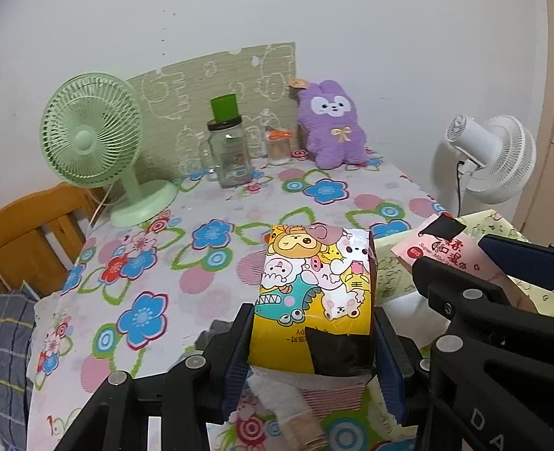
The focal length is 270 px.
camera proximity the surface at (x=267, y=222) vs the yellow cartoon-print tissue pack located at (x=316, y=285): yellow cartoon-print tissue pack located at (x=316, y=285)
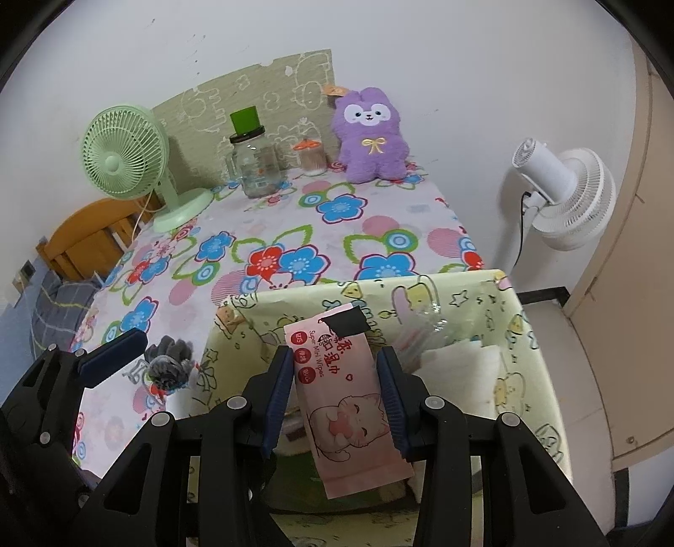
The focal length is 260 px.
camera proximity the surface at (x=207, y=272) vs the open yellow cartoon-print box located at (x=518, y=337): open yellow cartoon-print box located at (x=518, y=337)
